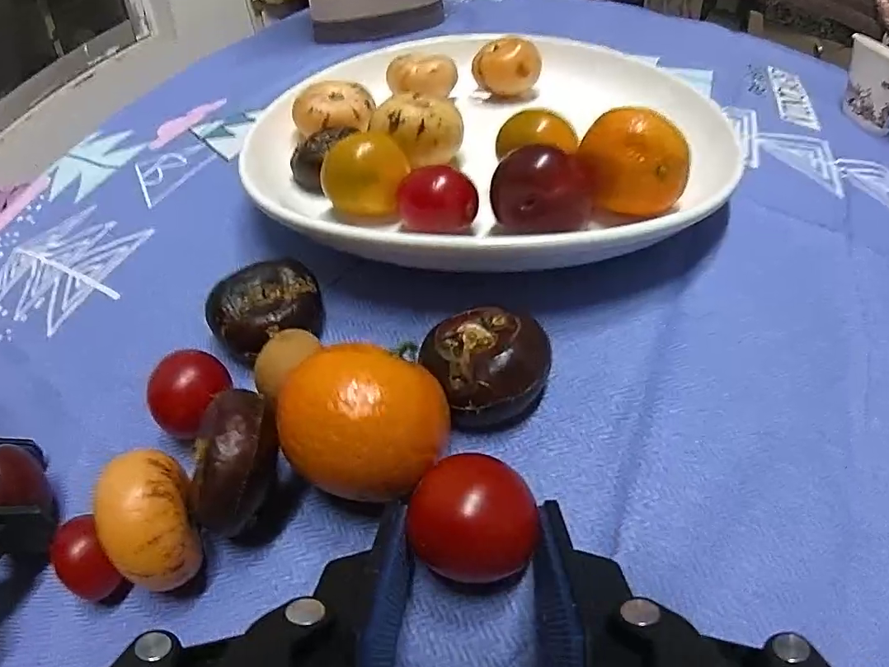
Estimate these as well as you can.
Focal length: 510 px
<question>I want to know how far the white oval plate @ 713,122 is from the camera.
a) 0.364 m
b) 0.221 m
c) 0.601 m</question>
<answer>b</answer>
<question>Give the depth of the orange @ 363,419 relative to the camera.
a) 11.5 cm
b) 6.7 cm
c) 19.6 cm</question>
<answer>a</answer>
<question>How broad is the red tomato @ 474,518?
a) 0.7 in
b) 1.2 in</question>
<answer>b</answer>
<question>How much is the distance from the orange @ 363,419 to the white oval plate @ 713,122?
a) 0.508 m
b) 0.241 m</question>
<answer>b</answer>
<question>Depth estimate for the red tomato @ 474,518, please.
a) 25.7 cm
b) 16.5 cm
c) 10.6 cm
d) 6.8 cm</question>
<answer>c</answer>
